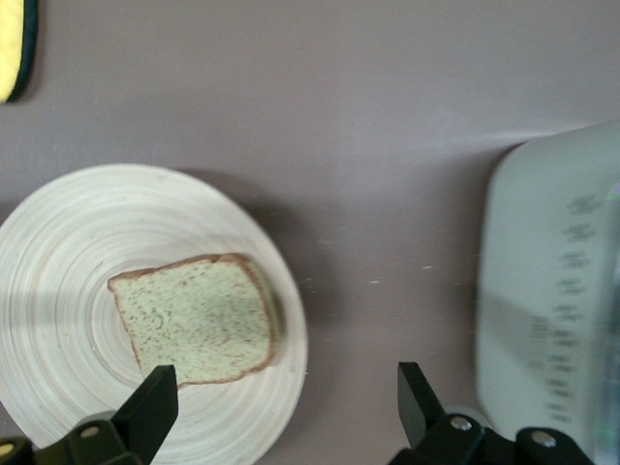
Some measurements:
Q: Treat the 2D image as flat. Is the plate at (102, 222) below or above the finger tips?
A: above
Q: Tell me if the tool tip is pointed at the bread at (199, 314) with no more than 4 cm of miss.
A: no
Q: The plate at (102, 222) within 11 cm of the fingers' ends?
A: no
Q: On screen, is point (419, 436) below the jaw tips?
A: yes
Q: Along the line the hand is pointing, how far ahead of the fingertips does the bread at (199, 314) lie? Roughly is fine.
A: 15 cm
